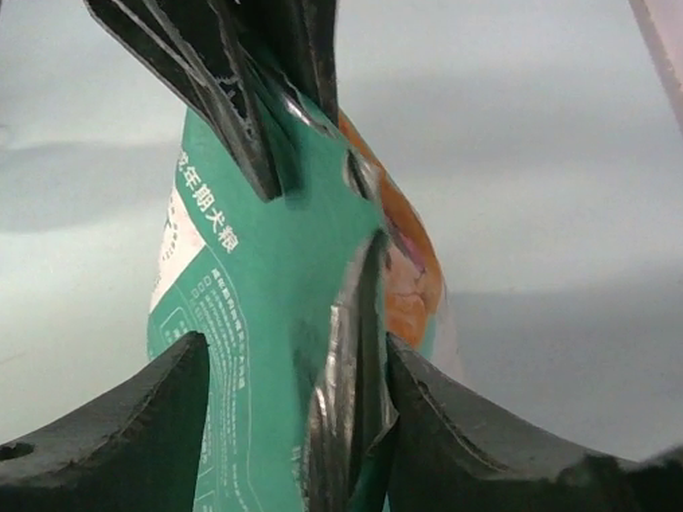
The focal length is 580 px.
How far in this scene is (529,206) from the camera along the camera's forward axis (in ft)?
1.838

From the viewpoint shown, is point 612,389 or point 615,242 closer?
point 612,389

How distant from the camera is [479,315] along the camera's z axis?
0.508 m

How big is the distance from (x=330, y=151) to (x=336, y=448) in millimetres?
72

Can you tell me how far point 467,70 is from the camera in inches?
24.62

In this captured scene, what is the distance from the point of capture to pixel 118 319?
18.74 inches

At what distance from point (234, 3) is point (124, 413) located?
0.115 meters

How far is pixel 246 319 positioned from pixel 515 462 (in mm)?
131

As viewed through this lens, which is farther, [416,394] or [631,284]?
[631,284]

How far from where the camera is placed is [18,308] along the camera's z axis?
0.472 m

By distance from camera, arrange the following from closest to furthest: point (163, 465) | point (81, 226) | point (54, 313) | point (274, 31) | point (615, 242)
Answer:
point (163, 465)
point (274, 31)
point (54, 313)
point (81, 226)
point (615, 242)

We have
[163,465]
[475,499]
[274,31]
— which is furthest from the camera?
[274,31]

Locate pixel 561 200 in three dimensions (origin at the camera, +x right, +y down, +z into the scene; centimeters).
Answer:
(20.5, -5.2, 56.6)

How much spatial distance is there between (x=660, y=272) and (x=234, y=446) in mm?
478

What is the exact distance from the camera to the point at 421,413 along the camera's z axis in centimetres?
9.4

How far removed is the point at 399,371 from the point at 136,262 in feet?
1.415

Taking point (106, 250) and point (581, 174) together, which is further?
point (581, 174)

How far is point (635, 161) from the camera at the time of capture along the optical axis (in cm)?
59.4

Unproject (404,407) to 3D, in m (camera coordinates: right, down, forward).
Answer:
(0.011, 0.028, 0.108)

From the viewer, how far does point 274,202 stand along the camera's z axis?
0.562 ft

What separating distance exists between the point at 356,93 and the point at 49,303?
359 mm

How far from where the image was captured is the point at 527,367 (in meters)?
0.492

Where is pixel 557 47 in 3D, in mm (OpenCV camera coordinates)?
(230, -224, 649)
